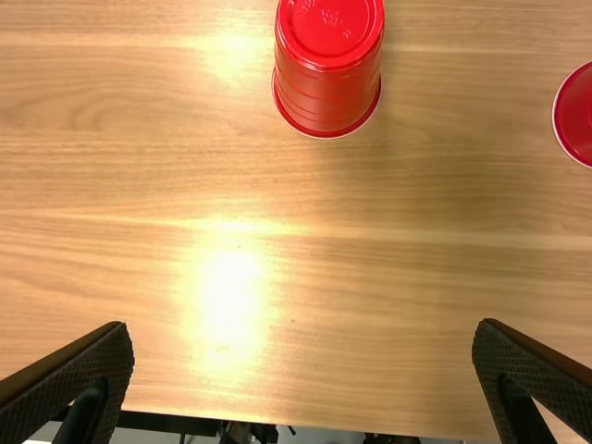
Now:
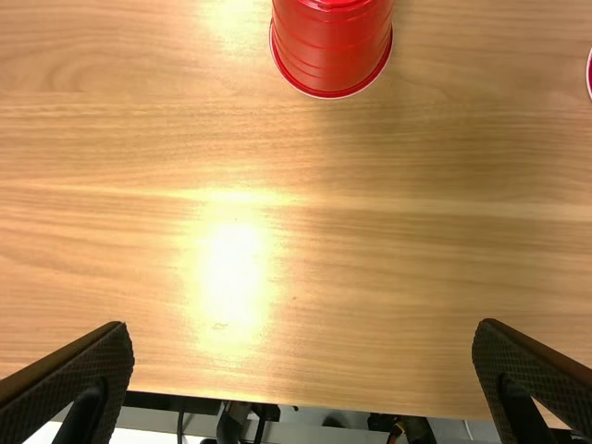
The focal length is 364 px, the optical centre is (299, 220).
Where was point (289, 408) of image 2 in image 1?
[287, 431]
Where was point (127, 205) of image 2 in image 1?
[138, 234]
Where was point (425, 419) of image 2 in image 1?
[418, 439]
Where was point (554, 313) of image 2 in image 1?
[535, 335]
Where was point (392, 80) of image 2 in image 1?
[381, 122]
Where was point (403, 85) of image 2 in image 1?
[391, 127]
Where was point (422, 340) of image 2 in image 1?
[412, 362]
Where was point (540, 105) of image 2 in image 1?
[514, 146]
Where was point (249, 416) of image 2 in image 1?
[249, 439]
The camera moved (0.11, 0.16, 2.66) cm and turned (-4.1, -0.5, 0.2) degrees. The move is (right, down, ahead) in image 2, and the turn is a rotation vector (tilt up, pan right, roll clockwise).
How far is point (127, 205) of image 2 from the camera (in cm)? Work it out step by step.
In image 1: (138, 234)
Lens distortion: small
With the camera's turn undone = (138, 234) rotated by (4.1, 0.5, -0.2) degrees = (142, 208)
Parallax in x = 142 - 127 = 15 px
Pixels from centre = 142 - 299 = -157 px
Depth = (focal length * move right - pixels from centre * move ahead) / parallax = (364 * 0.11 - (-157) * 2.66) / 15 = (40.04 - (-417.62)) / 15 = 457.66 / 15 = 30.5 cm
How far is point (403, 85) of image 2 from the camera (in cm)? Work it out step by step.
In image 1: (391, 127)
Lens distortion: small
With the camera's turn undone = (391, 127) rotated by (4.1, 0.5, -0.2) degrees = (396, 98)
Parallax in y = 98 - 85 = 13 px
Pixels from centre = 98 - 220 = -122 px
Depth = (focal length * move down - pixels from centre * move ahead) / parallax = (364 * 0.16 - (-122) * 2.66) / 13 = (58.24 - (-324.52)) / 13 = 382.76 / 13 = 29.4 cm
